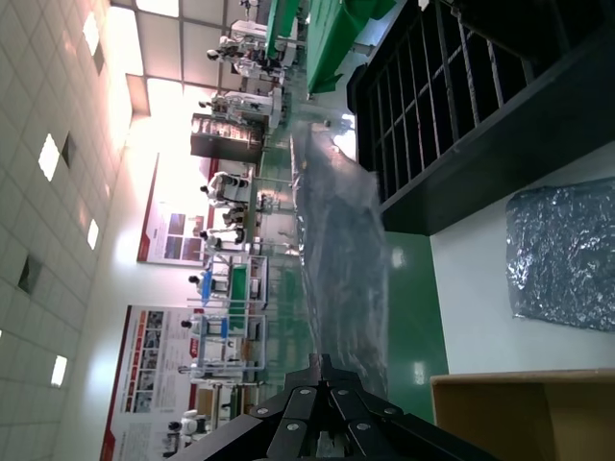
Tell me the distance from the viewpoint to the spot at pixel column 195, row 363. 6.67 metres
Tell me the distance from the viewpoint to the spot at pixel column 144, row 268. 7.79 metres
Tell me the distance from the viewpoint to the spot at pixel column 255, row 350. 6.76 metres
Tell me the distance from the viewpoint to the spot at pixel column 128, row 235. 7.96 metres
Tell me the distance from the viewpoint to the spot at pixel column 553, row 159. 0.45 metres
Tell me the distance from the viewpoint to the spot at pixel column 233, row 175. 5.01 metres
